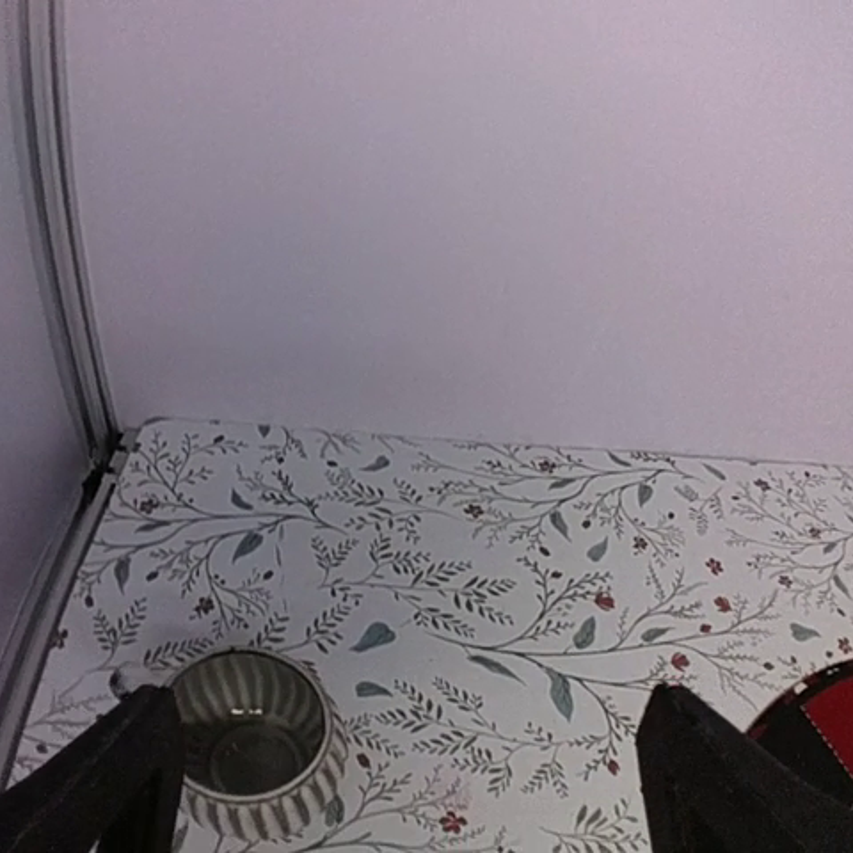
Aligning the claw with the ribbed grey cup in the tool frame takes 3.2 inches left and 8.2 inches down.
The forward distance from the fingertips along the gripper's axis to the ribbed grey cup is 5.2 inches.
